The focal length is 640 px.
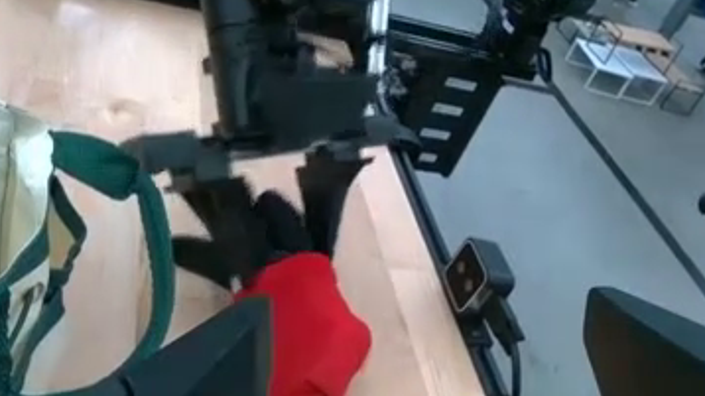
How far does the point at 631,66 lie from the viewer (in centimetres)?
354.9

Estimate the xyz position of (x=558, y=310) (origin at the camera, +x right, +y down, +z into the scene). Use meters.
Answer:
(0.663, 0.361, 2.034)

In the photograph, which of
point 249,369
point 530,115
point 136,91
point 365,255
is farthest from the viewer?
point 530,115

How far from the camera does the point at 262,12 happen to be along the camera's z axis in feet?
1.19

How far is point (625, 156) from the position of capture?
3.00m

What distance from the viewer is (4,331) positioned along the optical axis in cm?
20.1

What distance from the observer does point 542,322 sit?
1.97m

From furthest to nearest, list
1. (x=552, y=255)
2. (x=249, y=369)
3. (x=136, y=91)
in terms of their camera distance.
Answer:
(x=552, y=255) > (x=136, y=91) > (x=249, y=369)

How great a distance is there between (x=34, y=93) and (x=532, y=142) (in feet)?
8.39

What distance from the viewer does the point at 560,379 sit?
1807 millimetres

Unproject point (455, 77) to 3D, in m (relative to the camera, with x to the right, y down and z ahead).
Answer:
(0.144, -0.167, 0.885)

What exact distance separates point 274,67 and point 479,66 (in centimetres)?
58.0

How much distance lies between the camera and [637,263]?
2.37 m

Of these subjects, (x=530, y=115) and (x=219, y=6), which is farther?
(x=530, y=115)

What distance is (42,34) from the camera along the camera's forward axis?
1.985 feet

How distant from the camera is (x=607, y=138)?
10.139 feet

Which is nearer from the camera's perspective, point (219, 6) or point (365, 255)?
point (219, 6)

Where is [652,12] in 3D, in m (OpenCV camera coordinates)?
(2.103, -1.296, 4.405)

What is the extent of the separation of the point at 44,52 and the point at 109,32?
0.253 ft

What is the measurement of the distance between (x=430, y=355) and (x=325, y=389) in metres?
0.12

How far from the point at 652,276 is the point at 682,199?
0.68 meters

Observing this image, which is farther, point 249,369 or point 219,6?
point 219,6

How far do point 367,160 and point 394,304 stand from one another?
12.1 cm
